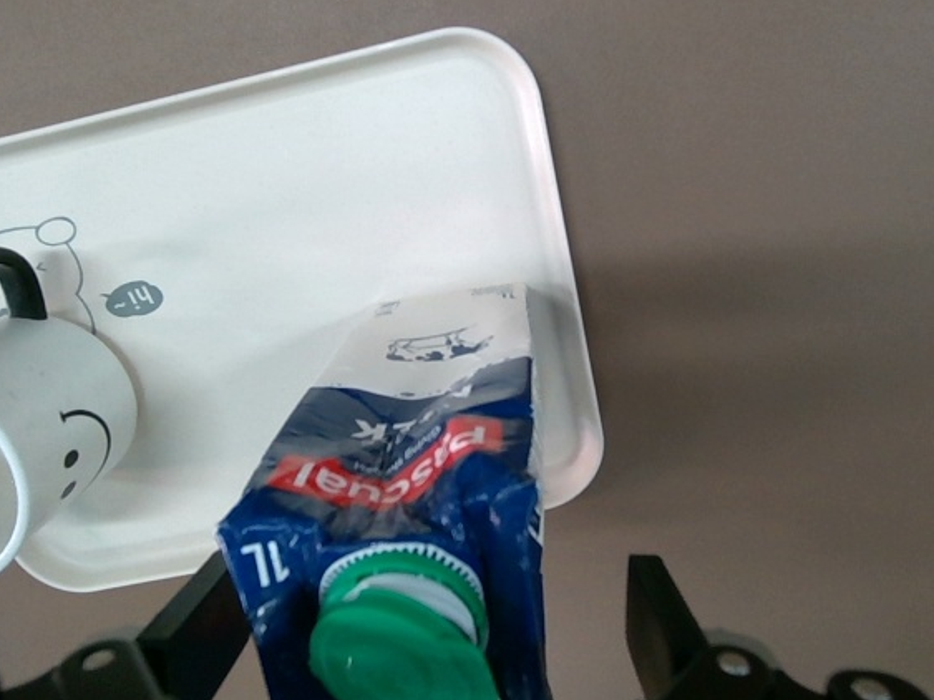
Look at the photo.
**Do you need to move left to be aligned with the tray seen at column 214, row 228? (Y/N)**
Y

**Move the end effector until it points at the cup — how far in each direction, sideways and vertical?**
left by 164 mm and up by 27 mm

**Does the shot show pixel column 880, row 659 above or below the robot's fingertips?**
below

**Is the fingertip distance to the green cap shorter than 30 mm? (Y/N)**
N

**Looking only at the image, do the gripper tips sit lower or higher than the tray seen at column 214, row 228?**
lower

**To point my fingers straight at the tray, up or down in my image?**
up

